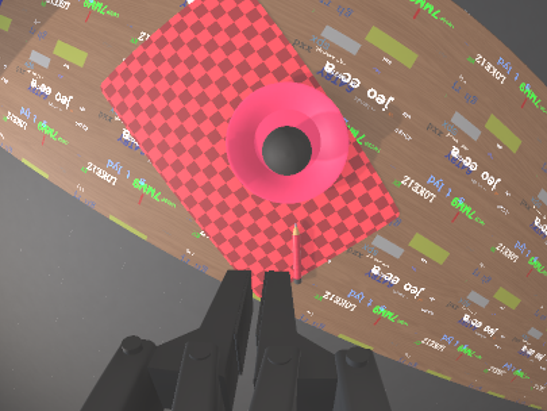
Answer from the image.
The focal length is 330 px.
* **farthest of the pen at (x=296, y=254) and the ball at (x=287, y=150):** the pen
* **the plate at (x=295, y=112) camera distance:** 39 centimeters
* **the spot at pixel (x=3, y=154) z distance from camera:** 115 centimeters
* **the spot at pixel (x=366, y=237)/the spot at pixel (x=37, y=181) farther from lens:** the spot at pixel (x=37, y=181)
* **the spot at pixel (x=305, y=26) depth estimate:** 36 centimeters
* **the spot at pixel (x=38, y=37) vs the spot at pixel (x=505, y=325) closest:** the spot at pixel (x=38, y=37)
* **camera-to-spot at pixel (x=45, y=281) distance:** 132 centimeters
